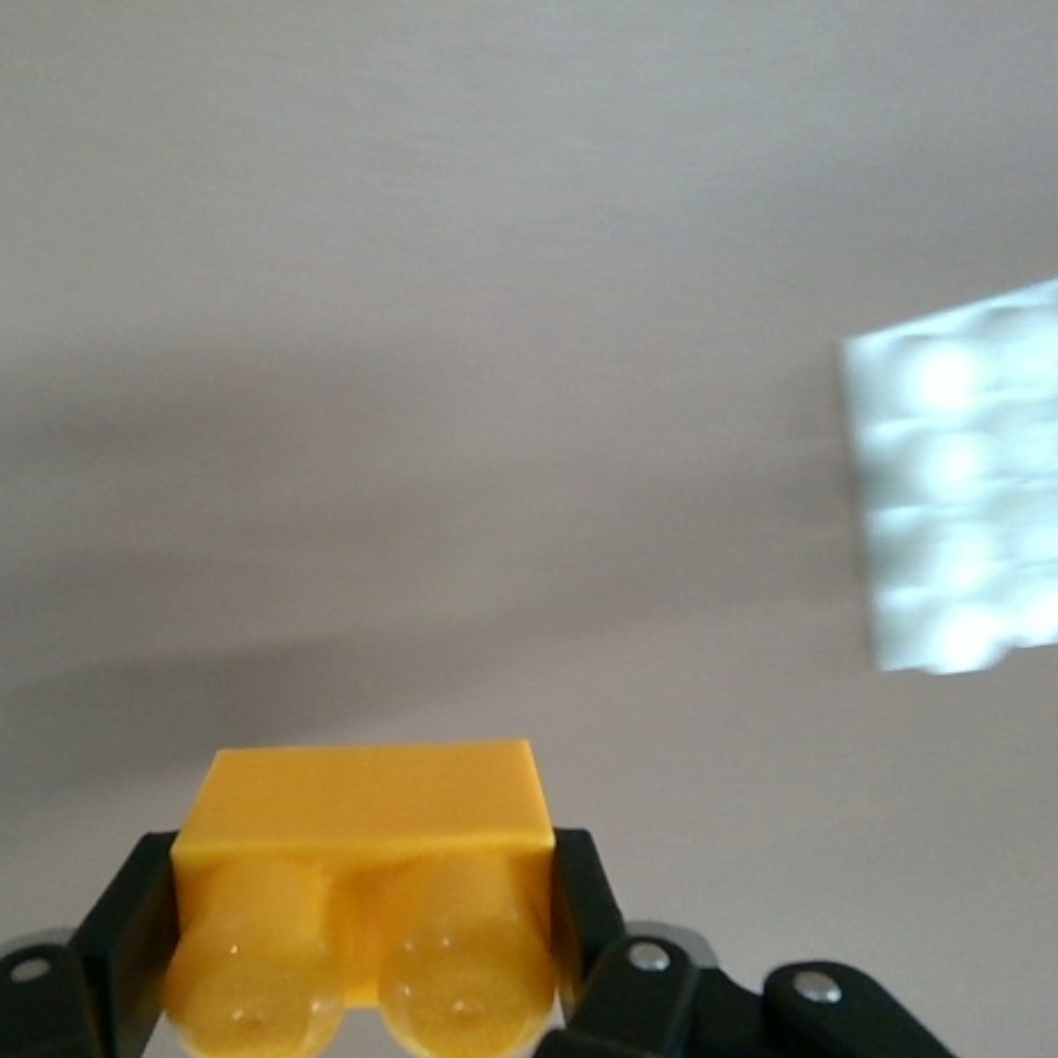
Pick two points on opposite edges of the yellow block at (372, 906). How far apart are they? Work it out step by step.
True size ≈ 5.9 cm
Endpoints: (181, 911), (548, 902)
Size in the image = √((548 − 181)² + (911 − 902)²) = 367 px
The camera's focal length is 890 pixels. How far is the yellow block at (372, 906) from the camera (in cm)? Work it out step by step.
Distance from the camera = focal length × true size ÷ size in the image = 890 × 5.9 ÷ 367 = 14.3 cm
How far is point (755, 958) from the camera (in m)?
0.371
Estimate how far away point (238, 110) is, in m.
0.248
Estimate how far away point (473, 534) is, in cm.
29.7
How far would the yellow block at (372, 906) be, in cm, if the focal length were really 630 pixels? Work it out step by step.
Distance from the camera = focal length × true size ÷ size in the image = 630 × 5.9 ÷ 367 = 10.1 cm
